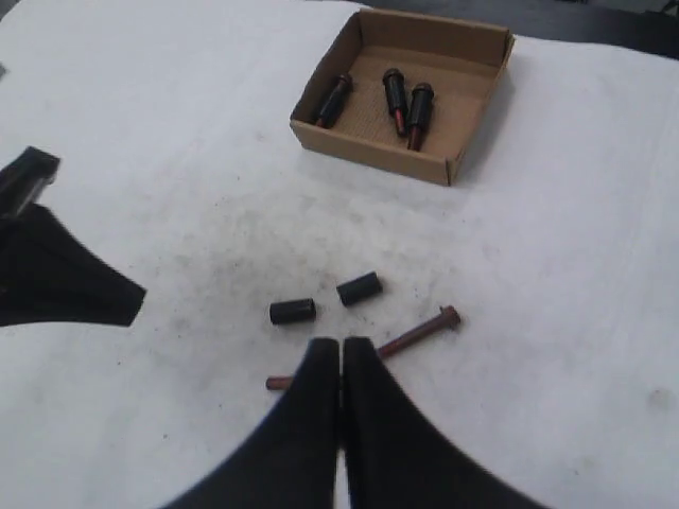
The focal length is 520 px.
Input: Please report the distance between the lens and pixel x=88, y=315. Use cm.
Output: 27.7 centimetres
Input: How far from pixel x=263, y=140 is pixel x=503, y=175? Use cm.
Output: 23.1 centimetres
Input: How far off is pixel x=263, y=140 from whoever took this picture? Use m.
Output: 0.516 metres
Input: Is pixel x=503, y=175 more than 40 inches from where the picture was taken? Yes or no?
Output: no
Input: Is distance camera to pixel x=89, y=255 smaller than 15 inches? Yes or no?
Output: yes
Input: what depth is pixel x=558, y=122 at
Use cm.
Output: 45.7 centimetres
